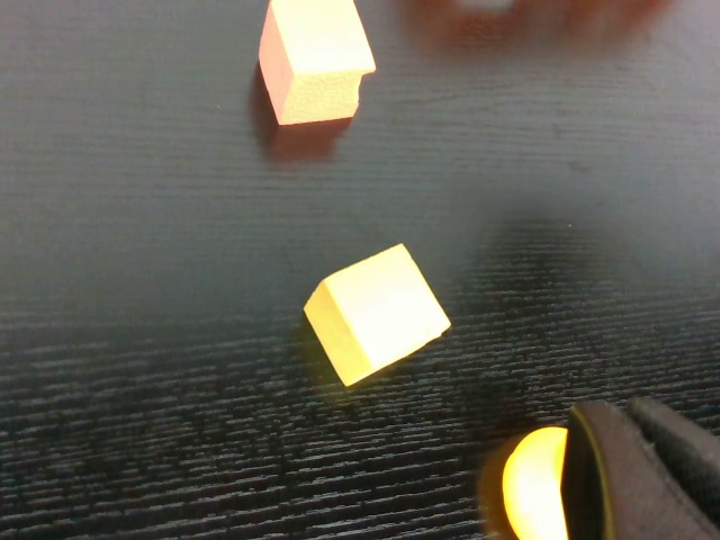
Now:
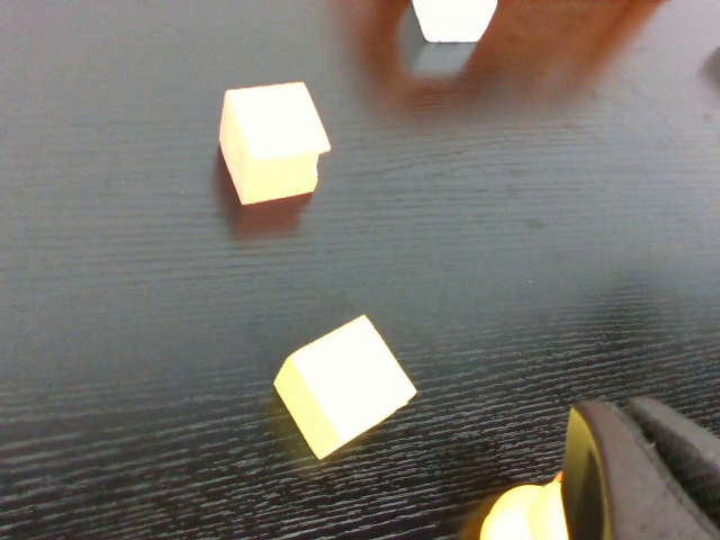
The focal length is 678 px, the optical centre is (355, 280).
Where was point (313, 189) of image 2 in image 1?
[352, 114]
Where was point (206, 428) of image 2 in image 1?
[234, 347]
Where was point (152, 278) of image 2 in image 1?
[185, 193]
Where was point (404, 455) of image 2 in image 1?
[431, 389]
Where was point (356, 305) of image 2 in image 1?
[390, 236]
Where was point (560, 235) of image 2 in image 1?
[604, 180]
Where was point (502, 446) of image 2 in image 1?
[529, 387]
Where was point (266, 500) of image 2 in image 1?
[291, 421]
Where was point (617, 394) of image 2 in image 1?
[649, 345]
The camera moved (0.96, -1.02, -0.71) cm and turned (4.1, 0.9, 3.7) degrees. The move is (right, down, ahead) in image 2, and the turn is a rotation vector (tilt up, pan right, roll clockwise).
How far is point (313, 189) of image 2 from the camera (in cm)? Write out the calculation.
Match in image 1: (352, 114)
Lens distortion: small
Corrected for the turn = (352, 114) rotated by (-4.1, -0.9, -3.7) degrees = (332, 165)
Shift in y = 165 - 189 = -24 px
Pixels from centre = 165 - 280 = -115 px
Depth = (focal length * move down - pixels from centre * move ahead) / shift = (678 * (-1.02) - (-115) * (-0.71)) / (-24) = (-691.56 - 81.65) / (-24) = -773.21 / (-24) = 32.2 cm
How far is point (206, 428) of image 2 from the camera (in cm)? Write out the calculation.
Match in image 1: (234, 347)
Lens distortion: small
Corrected for the turn = (234, 347) rotated by (-4.1, -0.9, -3.7) degrees = (228, 405)
Shift in y = 405 - 428 = -23 px
Pixels from centre = 405 - 280 = 125 px
Depth = (focal length * move down - pixels from centre * move ahead) / shift = (678 * (-1.02) - 125 * (-0.71)) / (-23) = (-691.56 - (-88.75)) / (-23) = -602.81 / (-23) = 26.2 cm
